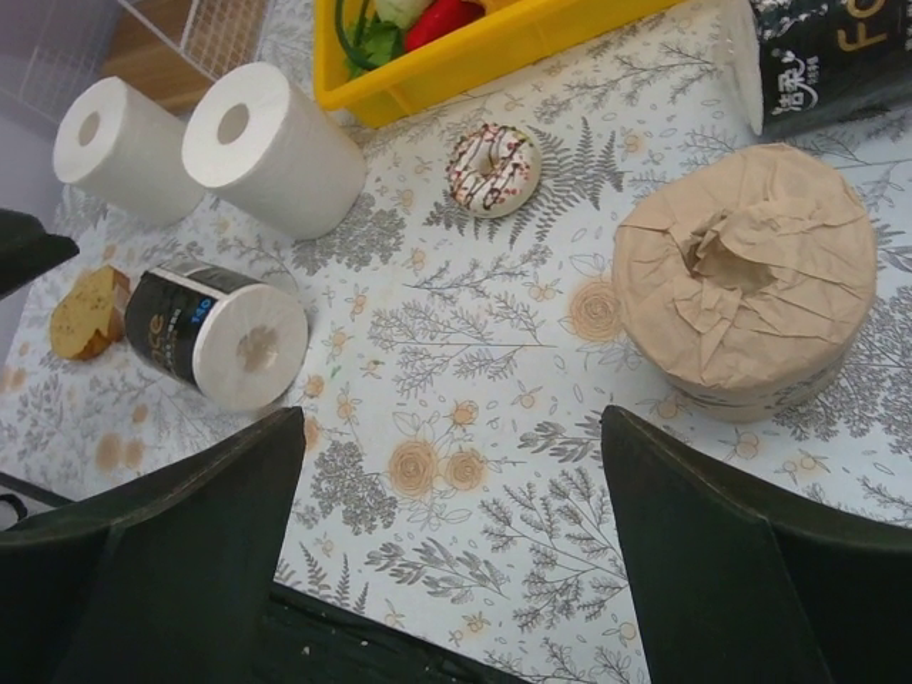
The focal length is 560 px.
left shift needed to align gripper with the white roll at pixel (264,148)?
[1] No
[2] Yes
2
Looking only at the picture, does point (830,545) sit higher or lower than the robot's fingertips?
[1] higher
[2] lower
2
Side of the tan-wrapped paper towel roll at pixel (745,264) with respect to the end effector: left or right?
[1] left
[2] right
2
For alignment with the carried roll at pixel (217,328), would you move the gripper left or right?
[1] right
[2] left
2
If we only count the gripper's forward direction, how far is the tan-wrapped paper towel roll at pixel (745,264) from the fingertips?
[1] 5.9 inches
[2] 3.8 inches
2
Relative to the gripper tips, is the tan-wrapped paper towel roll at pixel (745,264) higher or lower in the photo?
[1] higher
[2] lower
1
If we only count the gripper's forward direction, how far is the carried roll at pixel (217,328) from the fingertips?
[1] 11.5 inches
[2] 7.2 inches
2
